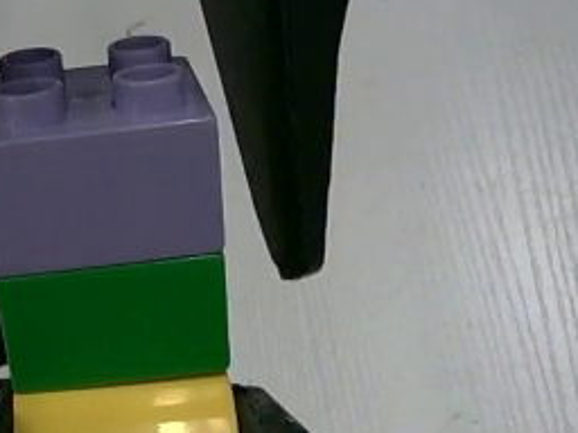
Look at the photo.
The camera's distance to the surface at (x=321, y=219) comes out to 14 cm.
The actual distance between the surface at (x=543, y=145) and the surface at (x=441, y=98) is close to 5 cm.
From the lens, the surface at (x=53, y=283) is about 12 cm away.
